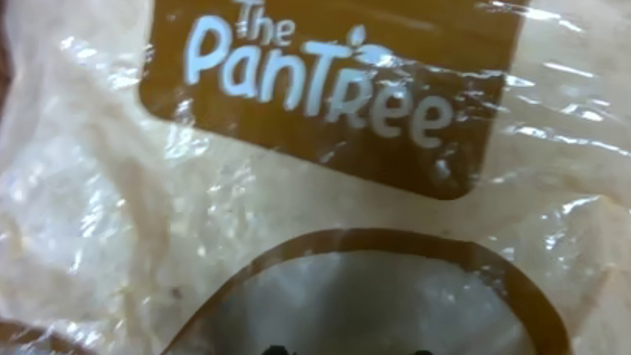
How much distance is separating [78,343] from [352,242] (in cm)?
5.4

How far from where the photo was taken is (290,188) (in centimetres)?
9.9

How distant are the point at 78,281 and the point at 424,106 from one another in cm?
7.2

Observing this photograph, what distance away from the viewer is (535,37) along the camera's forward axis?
3.48 inches

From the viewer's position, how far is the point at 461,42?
0.091 meters

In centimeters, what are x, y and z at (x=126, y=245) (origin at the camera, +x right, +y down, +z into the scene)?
(-3.6, 1.3, 10.0)

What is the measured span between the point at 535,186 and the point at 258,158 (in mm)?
53

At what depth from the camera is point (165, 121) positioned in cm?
10.5

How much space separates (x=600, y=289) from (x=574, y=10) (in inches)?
2.01

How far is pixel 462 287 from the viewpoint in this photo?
0.090 meters

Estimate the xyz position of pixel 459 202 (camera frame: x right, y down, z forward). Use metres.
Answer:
(0.027, 0.005, 0.091)

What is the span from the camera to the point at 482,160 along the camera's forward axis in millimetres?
89

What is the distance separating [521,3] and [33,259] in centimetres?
10.3

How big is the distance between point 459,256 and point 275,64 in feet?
0.166

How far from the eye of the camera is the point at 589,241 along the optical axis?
3.40 inches

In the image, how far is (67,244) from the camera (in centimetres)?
9.9

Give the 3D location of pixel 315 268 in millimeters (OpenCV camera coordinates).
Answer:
(0, 17, 96)

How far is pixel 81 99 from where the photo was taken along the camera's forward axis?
0.106 metres
